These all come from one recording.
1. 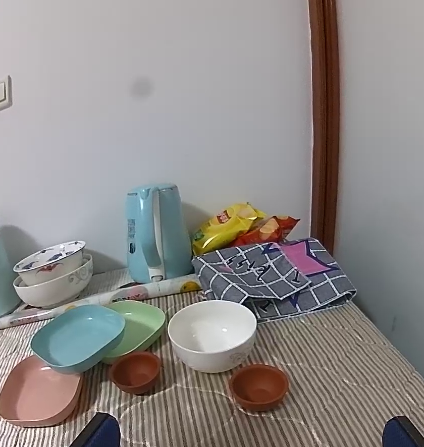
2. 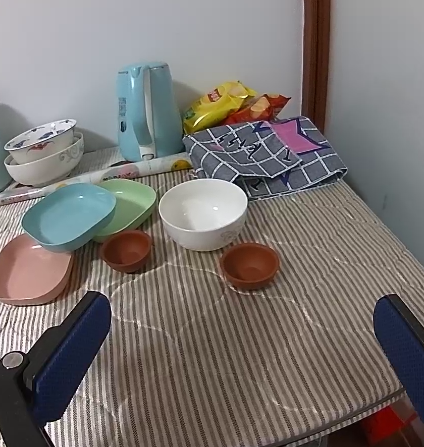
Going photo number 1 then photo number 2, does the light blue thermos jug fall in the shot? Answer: no
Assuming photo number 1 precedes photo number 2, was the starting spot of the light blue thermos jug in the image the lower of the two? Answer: yes
